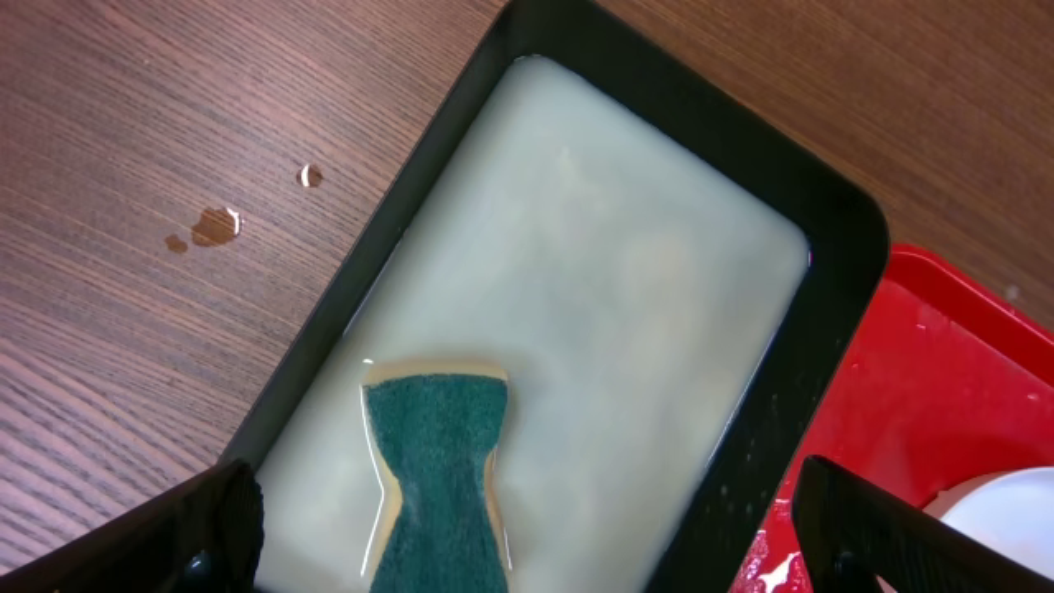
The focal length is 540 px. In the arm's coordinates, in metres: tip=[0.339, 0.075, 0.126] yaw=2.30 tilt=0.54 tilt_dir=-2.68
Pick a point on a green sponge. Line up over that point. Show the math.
Green sponge: pixel (433, 404)
Spot straight below the gripper: (479, 406)
Error right in the image ≈ -0.017 m
Error up in the image ≈ 0.002 m
Image right, in the arm's axes = (cos(yaw), sin(yaw)) = (cos(2.30), sin(2.30)) = (-0.666, 0.746)
Image up, in the arm's axes = (-sin(yaw), cos(yaw)) = (-0.746, -0.666)
Move = error right × image right + error up × image up = -0.017 × (-0.666, 0.746) + 0.002 × (-0.746, -0.666) = (0.010, -0.014) m
Target = tip + move = (0.339, 0.075) + (0.010, -0.014) = (0.349, 0.061) m
Length of the move = √(0.010² + (-0.014)²) = 0.017 m
Lined up before the move (within 0.02 m)? 0.017 < 0.02, so yes
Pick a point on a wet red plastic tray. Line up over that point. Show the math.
Wet red plastic tray: pixel (934, 414)
Spot straight below the gripper: (479, 406)
Error right in the image ≈ 0.231 m
Error up in the image ≈ -0.012 m
Image right, in the arm's axes = (cos(yaw), sin(yaw)) = (cos(2.30), sin(2.30)) = (-0.666, 0.746)
Image up, in the arm's axes = (-sin(yaw), cos(yaw)) = (-0.746, -0.666)
Move = error right × image right + error up × image up = 0.231 × (-0.666, 0.746) + (-0.012) × (-0.746, -0.666) = (-0.145, 0.180) m
Target = tip + move = (0.339, 0.075) + (-0.145, 0.180) = (0.194, 0.255) m
Length of the move = √((-0.145)² + 0.180²) = 0.231 m
Lined up before the move (within 0.02 m)? 0.231 ≥ 0.02, so no
